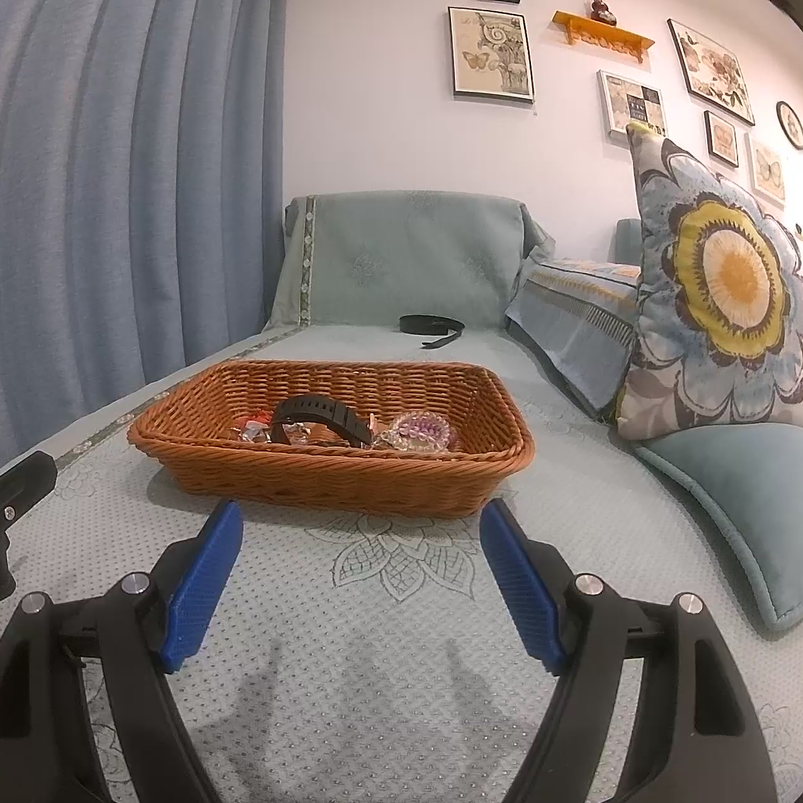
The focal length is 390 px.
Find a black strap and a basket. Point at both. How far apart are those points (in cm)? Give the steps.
Black strap: pixel (416, 325), depth ≈ 104.1 cm
Basket: pixel (210, 456), depth ≈ 22.8 cm
Offset in the image plane ≈ 35.2 cm
Depth offset = 104.1 − 22.8 = 81.3 cm
Total distance = √(offset in the image plane² + depth offset²) = √(35.2² + 81.3²) = 88.6 cm
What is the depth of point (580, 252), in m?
1.17
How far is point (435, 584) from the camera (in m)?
0.20
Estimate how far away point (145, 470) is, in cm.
31.5
